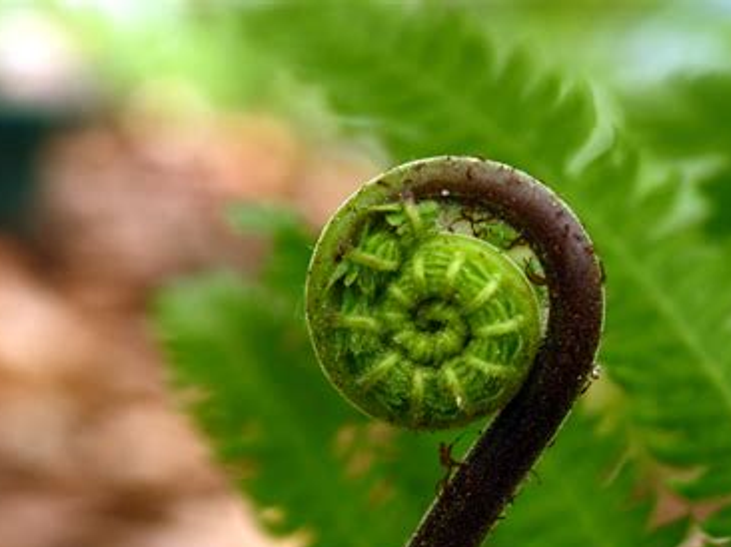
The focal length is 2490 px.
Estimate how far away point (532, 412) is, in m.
0.272
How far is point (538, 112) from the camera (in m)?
0.362
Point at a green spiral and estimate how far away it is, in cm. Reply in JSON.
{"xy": [422, 306], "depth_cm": 27.5}
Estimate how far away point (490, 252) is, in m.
0.275
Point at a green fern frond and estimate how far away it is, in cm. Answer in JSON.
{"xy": [296, 426], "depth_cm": 38.0}
